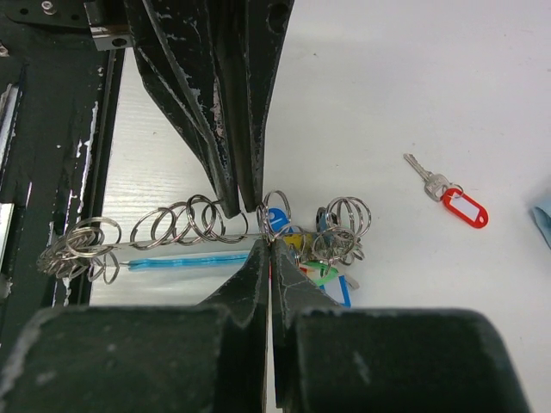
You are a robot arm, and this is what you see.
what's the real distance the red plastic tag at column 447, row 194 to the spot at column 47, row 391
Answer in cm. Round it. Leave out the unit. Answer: 32
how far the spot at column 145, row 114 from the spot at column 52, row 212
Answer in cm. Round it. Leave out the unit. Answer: 11
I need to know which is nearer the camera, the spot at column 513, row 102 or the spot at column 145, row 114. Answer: spot at column 145, row 114
